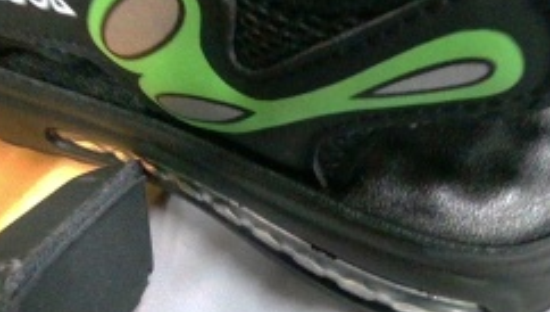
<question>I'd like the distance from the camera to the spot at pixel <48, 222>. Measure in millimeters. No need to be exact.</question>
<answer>About 71 millimetres.</answer>
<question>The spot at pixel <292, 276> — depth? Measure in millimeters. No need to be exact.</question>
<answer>About 108 millimetres.</answer>
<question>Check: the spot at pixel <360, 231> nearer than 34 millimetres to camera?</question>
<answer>No.</answer>
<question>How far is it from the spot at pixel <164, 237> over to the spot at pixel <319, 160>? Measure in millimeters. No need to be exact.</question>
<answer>About 48 millimetres.</answer>
